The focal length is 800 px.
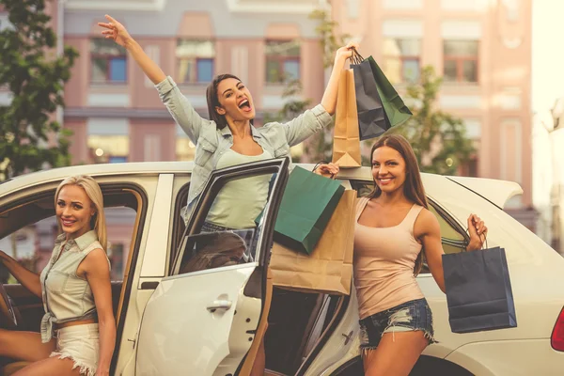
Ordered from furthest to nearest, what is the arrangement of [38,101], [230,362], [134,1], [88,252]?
[134,1], [38,101], [88,252], [230,362]

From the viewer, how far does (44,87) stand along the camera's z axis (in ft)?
40.6

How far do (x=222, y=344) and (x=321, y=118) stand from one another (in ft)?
4.87

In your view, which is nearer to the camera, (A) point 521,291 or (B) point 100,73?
(A) point 521,291

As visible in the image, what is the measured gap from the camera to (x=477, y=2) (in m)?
22.7

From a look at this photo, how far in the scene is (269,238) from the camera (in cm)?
319

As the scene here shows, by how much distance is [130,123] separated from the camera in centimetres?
2250

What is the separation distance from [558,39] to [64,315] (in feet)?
66.5

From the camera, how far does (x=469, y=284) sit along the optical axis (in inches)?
131

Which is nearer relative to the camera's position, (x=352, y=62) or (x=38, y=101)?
(x=352, y=62)

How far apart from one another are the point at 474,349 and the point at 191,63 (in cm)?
1986

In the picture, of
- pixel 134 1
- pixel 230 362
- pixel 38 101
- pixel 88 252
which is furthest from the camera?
pixel 134 1

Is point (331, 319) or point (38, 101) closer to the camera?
point (331, 319)

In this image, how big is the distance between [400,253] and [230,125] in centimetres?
111

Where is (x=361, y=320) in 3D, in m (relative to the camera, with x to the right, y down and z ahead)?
(0.35, 0.58, 3.51)

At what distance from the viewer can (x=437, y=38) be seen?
73.9 feet

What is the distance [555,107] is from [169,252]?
16394mm

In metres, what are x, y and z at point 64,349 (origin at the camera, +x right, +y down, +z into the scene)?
(-0.99, 0.74, 3.66)

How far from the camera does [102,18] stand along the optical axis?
2211cm

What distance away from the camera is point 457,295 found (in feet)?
11.0

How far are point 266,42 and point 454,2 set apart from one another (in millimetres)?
5406

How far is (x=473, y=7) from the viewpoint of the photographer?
2266 centimetres

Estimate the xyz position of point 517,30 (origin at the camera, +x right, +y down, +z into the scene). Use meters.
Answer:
(6.66, -4.45, 22.70)
